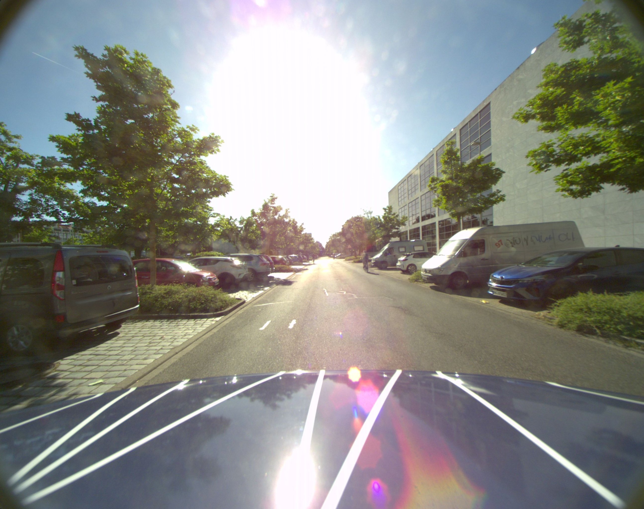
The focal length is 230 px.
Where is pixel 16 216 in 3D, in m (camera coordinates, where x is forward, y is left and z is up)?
(8.84, 12.01, 1.58)

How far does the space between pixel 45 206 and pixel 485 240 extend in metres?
18.2

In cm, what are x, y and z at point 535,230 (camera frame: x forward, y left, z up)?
(859, -805, 101)

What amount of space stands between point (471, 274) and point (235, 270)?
10115 mm

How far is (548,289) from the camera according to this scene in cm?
541

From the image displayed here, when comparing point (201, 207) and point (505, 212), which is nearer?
point (201, 207)

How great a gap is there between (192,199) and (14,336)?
4.75 metres

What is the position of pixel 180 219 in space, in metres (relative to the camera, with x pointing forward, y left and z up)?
(6.92, 4.37, 1.16)

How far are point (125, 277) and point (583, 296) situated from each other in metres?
9.69

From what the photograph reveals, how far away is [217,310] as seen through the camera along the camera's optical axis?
6338 mm

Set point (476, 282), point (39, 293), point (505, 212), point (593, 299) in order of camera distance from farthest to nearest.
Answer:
point (505, 212) > point (476, 282) > point (593, 299) > point (39, 293)

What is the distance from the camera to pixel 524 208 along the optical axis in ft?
57.1

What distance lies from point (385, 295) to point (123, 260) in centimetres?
754

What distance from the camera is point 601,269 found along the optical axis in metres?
5.43

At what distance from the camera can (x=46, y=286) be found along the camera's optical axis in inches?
143

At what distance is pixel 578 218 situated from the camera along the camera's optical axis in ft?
45.2

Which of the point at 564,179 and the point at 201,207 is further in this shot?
the point at 201,207

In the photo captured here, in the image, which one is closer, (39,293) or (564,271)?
(39,293)

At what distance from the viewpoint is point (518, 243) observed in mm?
8562

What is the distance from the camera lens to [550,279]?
5.43m

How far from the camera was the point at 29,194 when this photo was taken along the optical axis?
10.1 m

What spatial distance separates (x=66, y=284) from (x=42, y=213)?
9.54m

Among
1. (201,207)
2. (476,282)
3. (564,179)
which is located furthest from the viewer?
(476,282)
